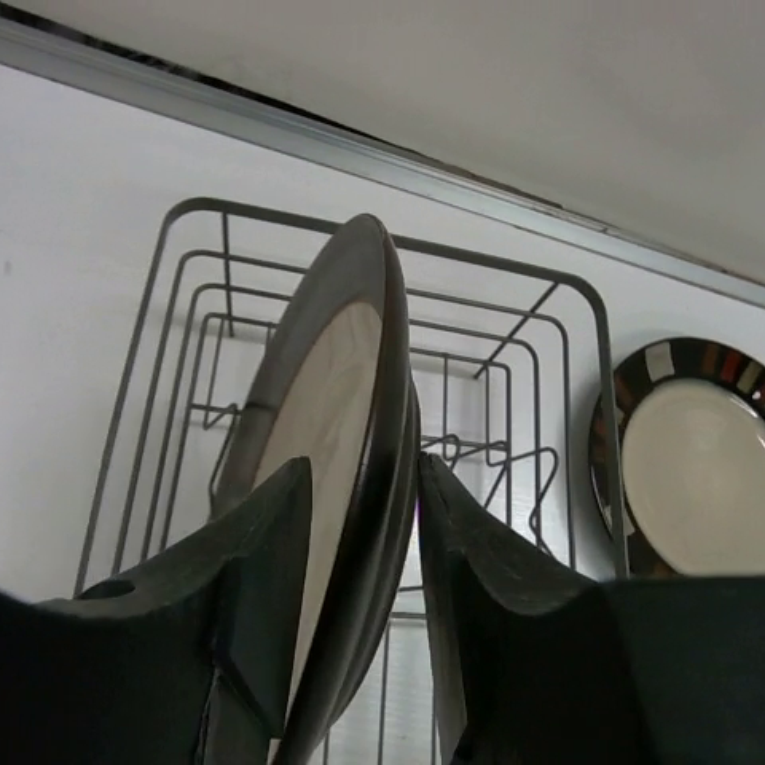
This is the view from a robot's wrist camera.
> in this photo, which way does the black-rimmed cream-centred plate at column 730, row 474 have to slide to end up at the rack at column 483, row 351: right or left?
left
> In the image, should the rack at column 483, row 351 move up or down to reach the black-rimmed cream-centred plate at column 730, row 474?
down
